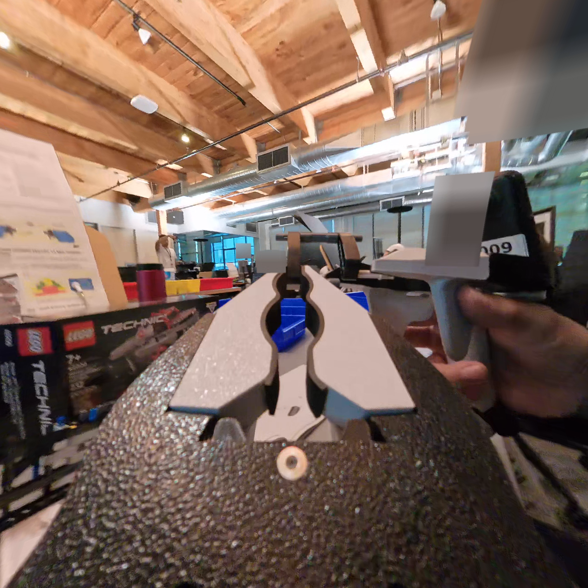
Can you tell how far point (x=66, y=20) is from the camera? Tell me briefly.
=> The camera is 2.38 meters from point (x=66, y=20).
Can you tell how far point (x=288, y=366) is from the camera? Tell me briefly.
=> The camera is 0.48 meters from point (x=288, y=366).
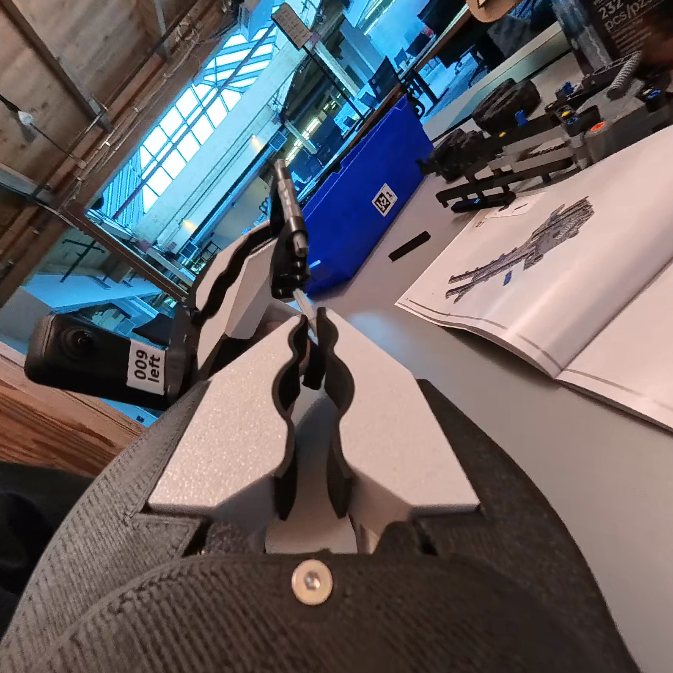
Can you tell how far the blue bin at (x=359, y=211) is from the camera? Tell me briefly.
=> The camera is 0.49 meters from the blue bin at (x=359, y=211).
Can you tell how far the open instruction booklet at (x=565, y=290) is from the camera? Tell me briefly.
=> The camera is 0.16 meters from the open instruction booklet at (x=565, y=290).
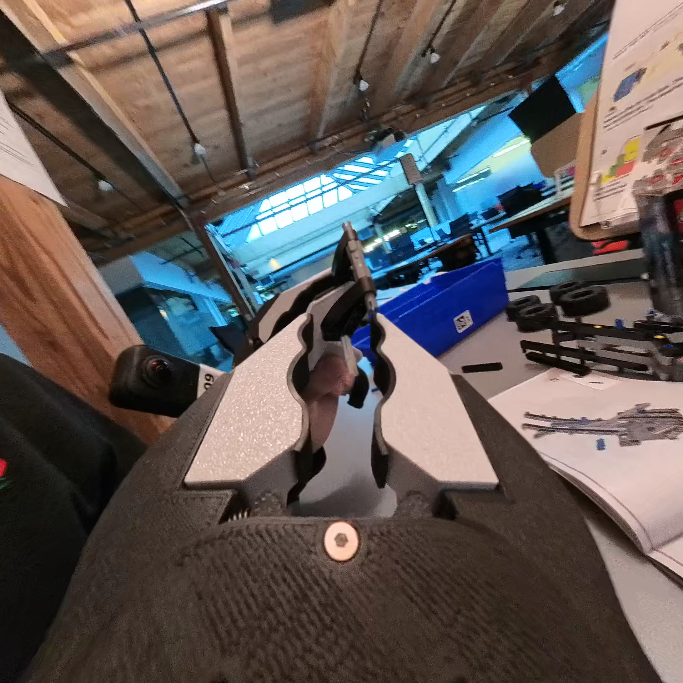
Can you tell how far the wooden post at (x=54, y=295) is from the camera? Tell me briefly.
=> The camera is 0.68 meters from the wooden post at (x=54, y=295).
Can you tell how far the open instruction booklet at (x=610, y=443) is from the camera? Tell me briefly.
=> The camera is 0.19 meters from the open instruction booklet at (x=610, y=443).
